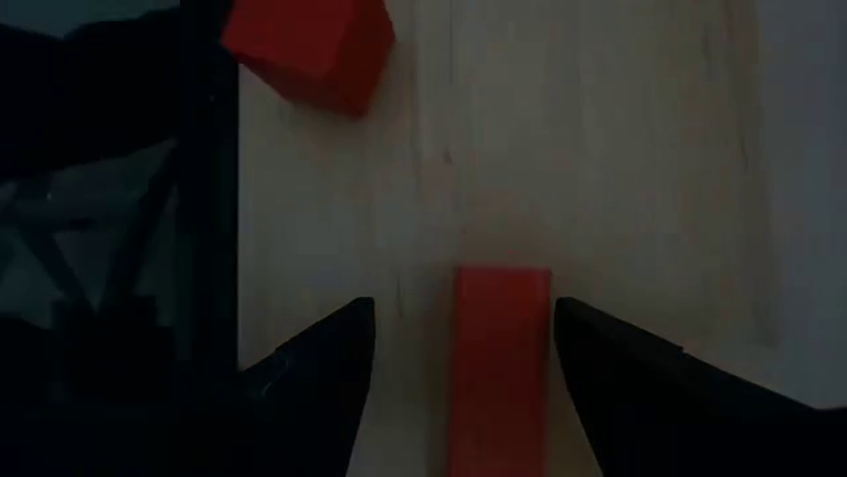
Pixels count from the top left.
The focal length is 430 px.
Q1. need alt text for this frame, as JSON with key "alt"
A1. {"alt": "Dim view of a black gripper around a red block on a pale wooden surface, with another red block nearby"}

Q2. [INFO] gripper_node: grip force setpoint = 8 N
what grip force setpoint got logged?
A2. 8 N

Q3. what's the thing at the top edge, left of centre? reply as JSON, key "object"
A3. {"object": "red block"}

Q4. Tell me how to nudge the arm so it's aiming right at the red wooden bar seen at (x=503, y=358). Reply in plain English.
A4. It needs 0.7cm to the right and 0.4cm down.

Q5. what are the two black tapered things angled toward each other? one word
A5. Gripper

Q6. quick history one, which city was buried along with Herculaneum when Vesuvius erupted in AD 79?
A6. Pompeii

